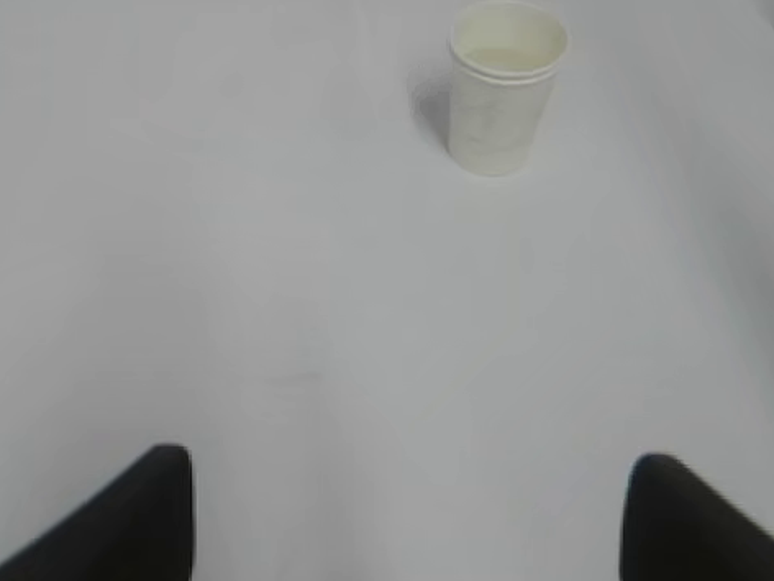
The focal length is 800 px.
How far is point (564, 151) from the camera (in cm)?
52.2
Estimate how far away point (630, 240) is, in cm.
47.4
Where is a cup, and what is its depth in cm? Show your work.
Pixel: (509, 46)
Edge pixels: (464, 165), (522, 3)
Size in pixels = sqrt((522 - 464)**2 + (165 - 3)**2) = 172 px
True size ~ 9.9 cm
Distance from the camera = focal length * true size / size in pixels = 800 * 9.9 / 172 = 46.0 cm
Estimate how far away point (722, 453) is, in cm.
38.6
